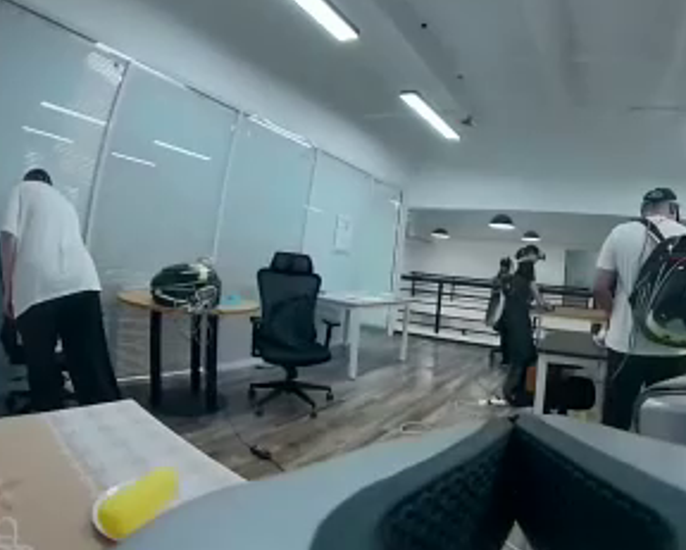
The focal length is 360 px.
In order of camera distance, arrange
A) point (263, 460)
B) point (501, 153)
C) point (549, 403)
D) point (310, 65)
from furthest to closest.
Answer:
point (501, 153) → point (310, 65) → point (263, 460) → point (549, 403)

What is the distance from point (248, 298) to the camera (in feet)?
12.183

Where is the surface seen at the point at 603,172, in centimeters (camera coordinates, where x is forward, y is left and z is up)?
(394.5, -350.6, 145.1)

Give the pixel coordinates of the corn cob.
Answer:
[136, 501]

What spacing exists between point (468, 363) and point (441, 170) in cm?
306.5

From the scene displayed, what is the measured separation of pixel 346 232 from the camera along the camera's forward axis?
475.3 centimetres

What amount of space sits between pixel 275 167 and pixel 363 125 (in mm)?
1602

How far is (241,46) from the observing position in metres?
3.160

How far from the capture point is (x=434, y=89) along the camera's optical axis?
417.0cm

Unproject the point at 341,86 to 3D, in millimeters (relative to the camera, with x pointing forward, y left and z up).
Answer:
(4237, 137, 2261)

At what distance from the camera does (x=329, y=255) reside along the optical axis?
15.015 feet

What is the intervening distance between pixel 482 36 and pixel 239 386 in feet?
13.446

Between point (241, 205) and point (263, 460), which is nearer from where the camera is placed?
point (263, 460)

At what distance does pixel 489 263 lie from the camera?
5.600 meters

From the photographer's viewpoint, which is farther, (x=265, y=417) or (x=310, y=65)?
(x=310, y=65)

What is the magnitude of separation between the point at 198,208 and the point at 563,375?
306.7cm

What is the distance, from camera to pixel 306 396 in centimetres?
278.4

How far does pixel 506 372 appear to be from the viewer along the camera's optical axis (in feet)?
12.221
